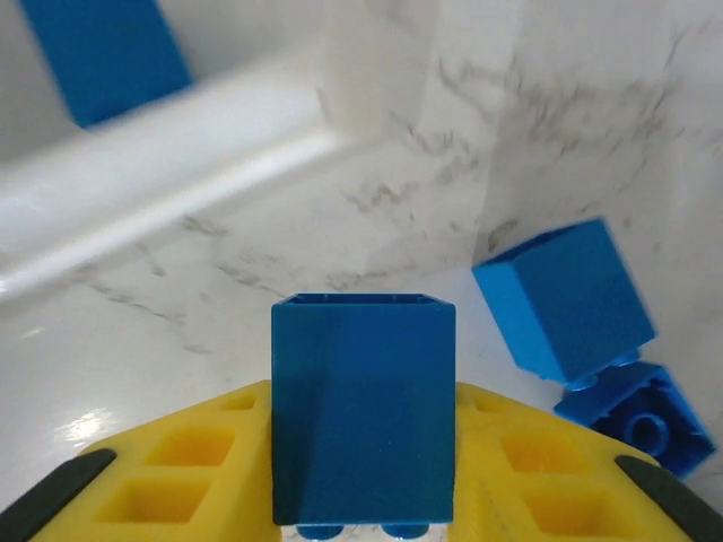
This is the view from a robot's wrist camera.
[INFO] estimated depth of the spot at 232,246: 5.8 in
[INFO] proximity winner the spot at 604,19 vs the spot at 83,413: The spot at 83,413
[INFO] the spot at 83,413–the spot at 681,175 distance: 8.8 in
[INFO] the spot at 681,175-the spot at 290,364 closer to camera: The spot at 290,364
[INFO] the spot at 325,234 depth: 5.9 in
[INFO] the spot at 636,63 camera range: 6.5 in
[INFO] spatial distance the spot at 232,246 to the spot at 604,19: 6.3 in
